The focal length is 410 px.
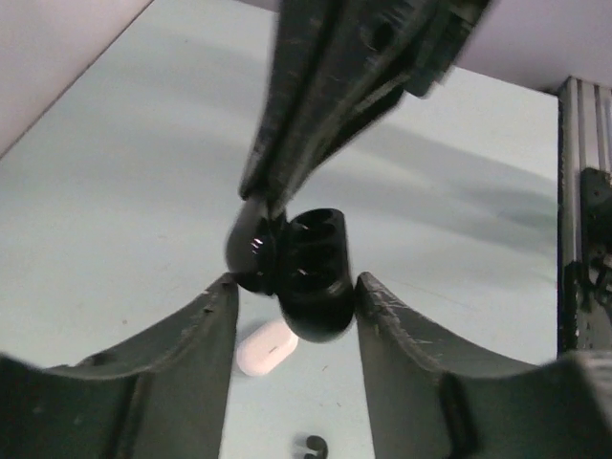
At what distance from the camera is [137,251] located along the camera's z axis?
0.466 meters

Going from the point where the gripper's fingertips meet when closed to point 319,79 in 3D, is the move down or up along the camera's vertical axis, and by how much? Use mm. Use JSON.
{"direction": "up", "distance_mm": 67}

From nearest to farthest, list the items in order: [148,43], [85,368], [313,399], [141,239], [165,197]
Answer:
[85,368], [313,399], [141,239], [165,197], [148,43]

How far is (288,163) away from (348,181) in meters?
0.408

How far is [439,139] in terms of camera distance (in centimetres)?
60.8

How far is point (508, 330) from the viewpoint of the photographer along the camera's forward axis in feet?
1.534

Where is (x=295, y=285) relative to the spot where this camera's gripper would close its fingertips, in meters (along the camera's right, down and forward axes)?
(0.000, -0.002, -0.020)

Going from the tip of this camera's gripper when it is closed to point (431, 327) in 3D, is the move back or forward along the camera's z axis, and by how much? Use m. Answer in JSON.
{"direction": "back", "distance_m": 0.055}

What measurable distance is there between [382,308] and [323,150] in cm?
8.3

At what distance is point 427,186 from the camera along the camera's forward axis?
56.0cm

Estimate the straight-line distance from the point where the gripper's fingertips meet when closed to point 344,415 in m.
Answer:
0.304

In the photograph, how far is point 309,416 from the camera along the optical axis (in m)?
0.398

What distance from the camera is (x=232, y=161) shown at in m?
0.544

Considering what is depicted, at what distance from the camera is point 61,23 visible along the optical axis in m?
0.539

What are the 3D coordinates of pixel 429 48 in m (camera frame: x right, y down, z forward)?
(0.043, -0.063, 0.143)

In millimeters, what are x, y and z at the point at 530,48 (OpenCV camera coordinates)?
(379, -307, 695)

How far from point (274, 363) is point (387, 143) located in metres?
0.349

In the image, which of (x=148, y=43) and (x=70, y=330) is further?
(x=148, y=43)

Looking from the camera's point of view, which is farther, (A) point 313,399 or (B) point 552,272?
(B) point 552,272

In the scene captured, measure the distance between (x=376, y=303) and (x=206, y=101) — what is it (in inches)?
21.65

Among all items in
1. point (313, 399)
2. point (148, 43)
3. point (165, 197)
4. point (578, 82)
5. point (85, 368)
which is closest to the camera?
point (85, 368)

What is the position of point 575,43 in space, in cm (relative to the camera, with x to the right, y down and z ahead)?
(43.7, -30.2, 66.7)

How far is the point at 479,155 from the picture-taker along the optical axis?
60.1cm

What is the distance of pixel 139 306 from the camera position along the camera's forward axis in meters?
0.434

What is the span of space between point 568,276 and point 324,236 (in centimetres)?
48.8

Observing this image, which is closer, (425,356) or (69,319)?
(425,356)

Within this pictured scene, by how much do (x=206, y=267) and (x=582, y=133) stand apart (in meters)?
0.611
